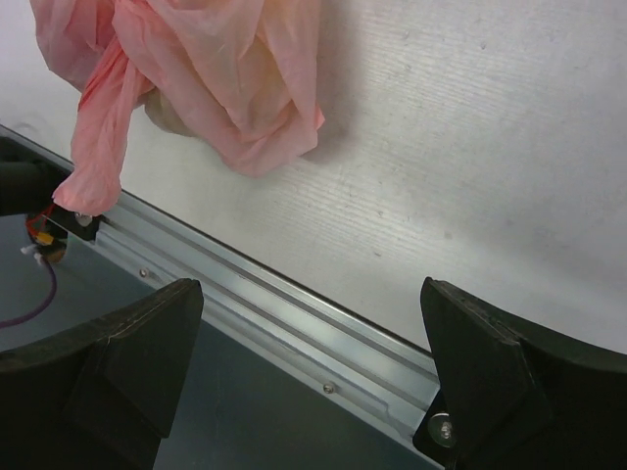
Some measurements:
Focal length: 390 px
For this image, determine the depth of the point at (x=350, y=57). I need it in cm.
roughly 29.2 centimeters
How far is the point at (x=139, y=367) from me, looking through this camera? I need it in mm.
roughly 98 millimeters
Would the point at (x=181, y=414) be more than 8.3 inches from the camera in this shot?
yes
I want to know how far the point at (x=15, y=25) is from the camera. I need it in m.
roughly 0.455 meters
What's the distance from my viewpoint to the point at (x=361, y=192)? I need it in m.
roughly 0.309 meters
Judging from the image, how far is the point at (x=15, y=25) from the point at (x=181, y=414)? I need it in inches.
roughly 19.9 inches
